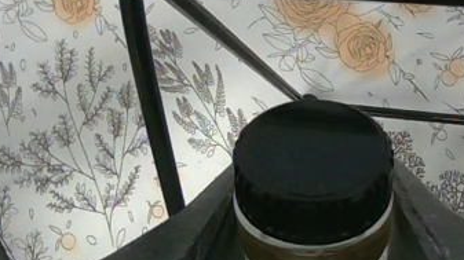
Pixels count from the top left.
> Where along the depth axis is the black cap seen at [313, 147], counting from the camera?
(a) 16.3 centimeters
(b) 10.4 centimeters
(b) 10.4 centimeters
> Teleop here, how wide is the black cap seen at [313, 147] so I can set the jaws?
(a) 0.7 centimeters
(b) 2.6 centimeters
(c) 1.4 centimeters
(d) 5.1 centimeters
(b) 2.6 centimeters
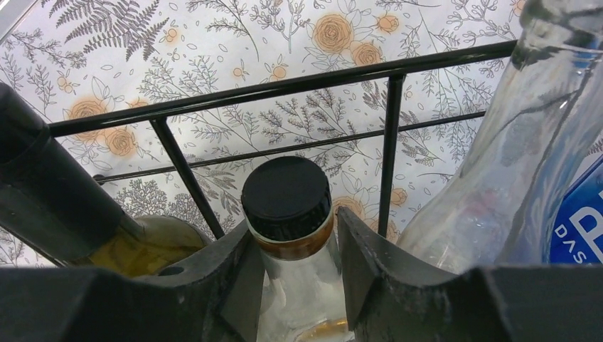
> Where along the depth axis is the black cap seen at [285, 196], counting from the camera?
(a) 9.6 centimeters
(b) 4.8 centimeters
(a) 9.6 centimeters
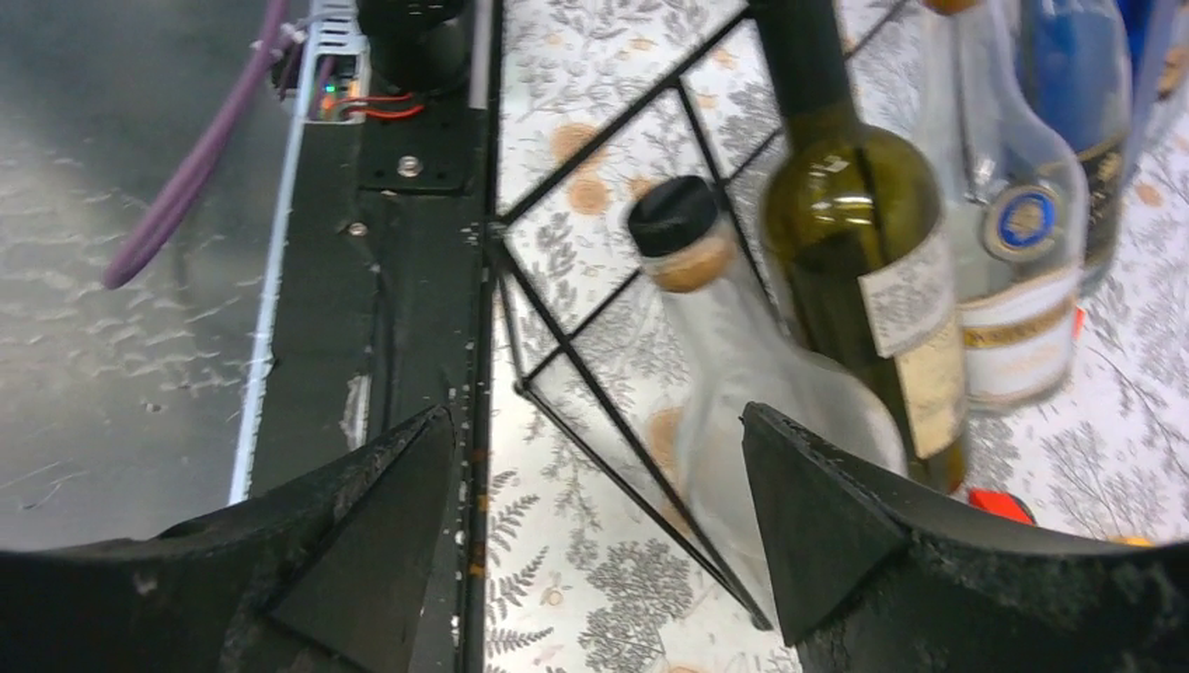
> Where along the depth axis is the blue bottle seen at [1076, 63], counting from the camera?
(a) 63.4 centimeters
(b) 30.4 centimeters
(b) 30.4 centimeters
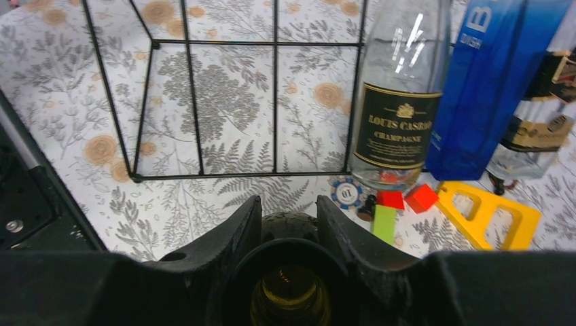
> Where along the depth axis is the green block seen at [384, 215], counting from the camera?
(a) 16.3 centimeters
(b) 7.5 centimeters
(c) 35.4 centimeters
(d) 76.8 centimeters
(c) 35.4 centimeters
